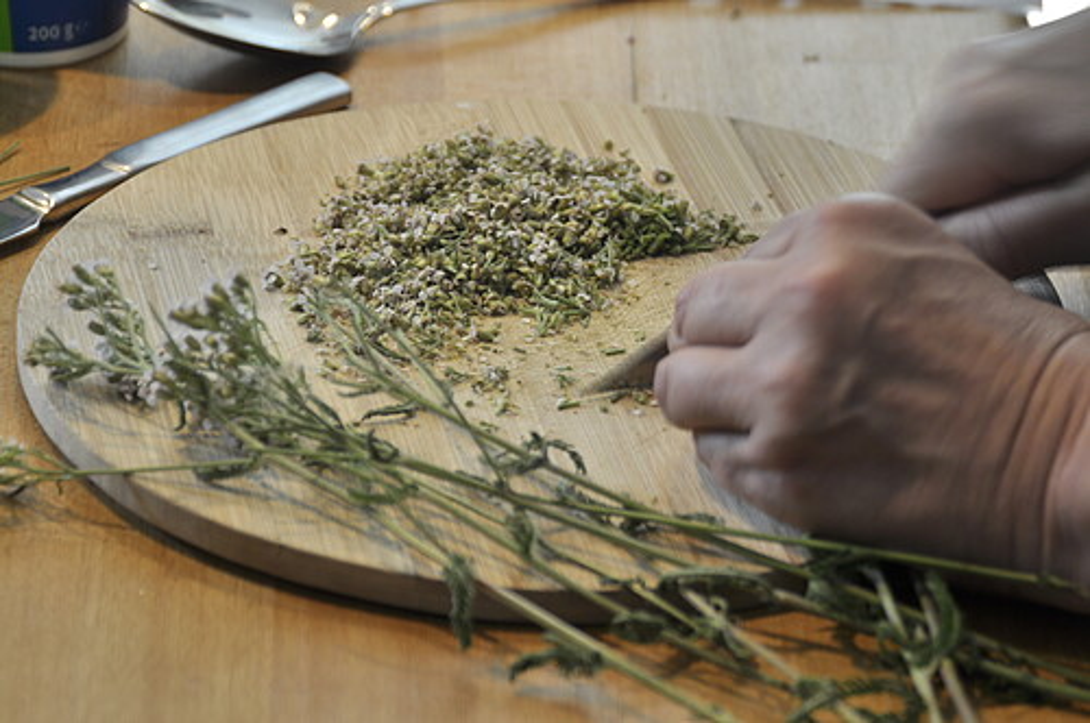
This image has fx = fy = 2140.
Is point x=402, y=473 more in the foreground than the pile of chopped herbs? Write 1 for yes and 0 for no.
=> 1
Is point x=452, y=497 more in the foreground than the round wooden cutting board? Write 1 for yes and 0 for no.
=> 1
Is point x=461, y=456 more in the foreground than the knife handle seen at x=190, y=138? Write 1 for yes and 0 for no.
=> 1
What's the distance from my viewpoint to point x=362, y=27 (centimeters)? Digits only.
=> 71.7
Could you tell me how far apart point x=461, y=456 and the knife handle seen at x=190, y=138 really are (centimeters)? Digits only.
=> 16.9
